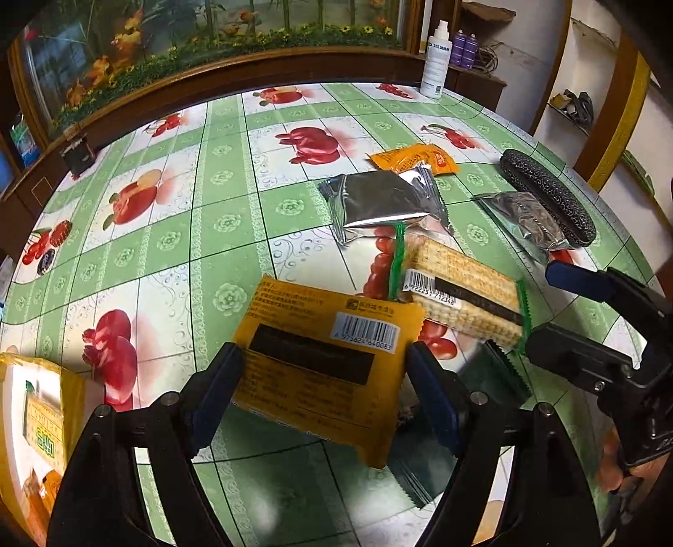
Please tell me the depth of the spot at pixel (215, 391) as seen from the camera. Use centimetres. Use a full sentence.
The estimated depth of the spot at pixel (215, 391) from the camera is 7.9 cm.
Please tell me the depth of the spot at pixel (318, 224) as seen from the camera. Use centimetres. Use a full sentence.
The estimated depth of the spot at pixel (318, 224) from the camera is 19.3 cm.
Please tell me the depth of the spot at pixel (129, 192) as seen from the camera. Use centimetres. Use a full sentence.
The estimated depth of the spot at pixel (129, 192) from the camera is 22.6 cm.
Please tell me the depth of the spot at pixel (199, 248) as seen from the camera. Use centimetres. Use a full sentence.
The estimated depth of the spot at pixel (199, 248) from the camera is 18.0 cm.
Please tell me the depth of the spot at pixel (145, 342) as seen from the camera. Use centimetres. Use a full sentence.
The estimated depth of the spot at pixel (145, 342) from the camera is 14.0 cm.
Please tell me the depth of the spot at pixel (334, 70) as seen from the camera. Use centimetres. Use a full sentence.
The estimated depth of the spot at pixel (334, 70) from the camera is 88.5 cm.
